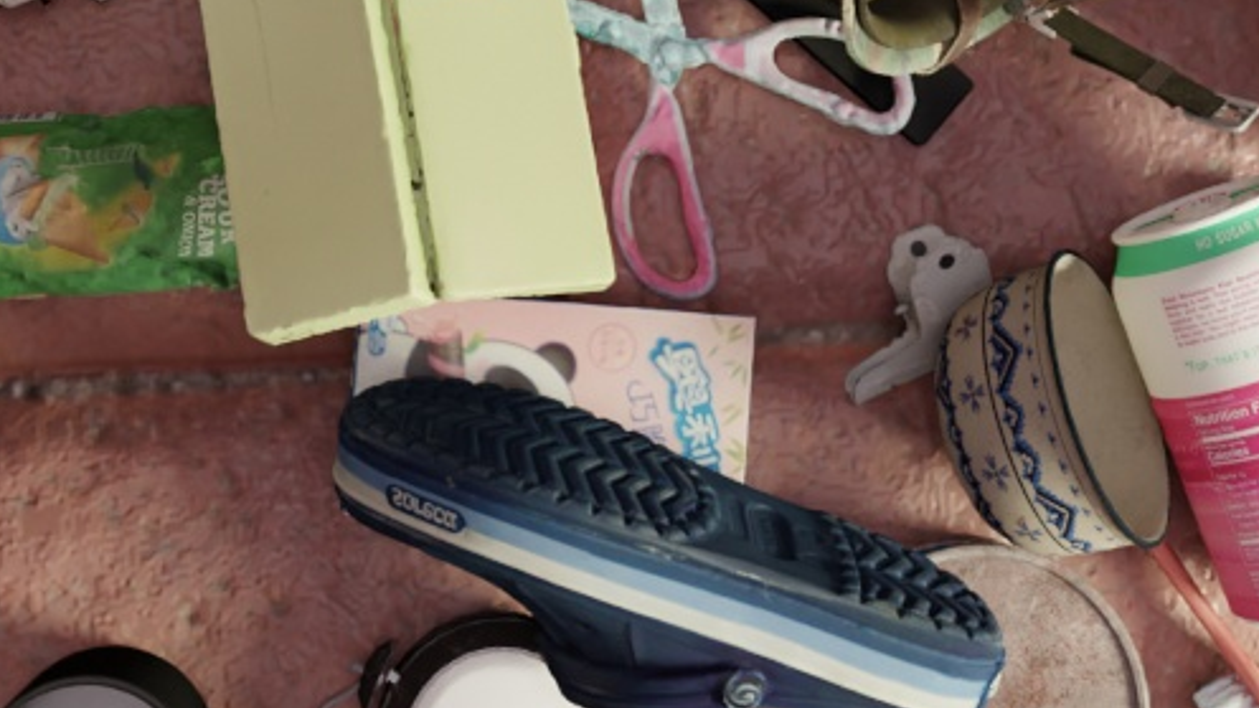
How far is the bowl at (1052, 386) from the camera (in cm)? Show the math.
Edge pixels: (999, 280), (1098, 552)
Physical span: about 11.0 cm
Span in pixels = sqrt((1098 - 999)^2 + (552 - 280)^2) = 289 px
Focal length: about 2330 px
Distance = focal length * physical span / span in pixels = 2330 * 11.0 / 289 = 88.7 cm
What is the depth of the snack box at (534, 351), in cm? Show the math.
Edge pixels: (355, 359), (753, 396)
Physical span: about 15.4 cm
Span in pixels = sqrt((753 - 355)^2 + (396 - 359)^2) = 400 px
Distance = focal length * physical span / span in pixels = 2330 * 15.4 / 400 = 89.7 cm
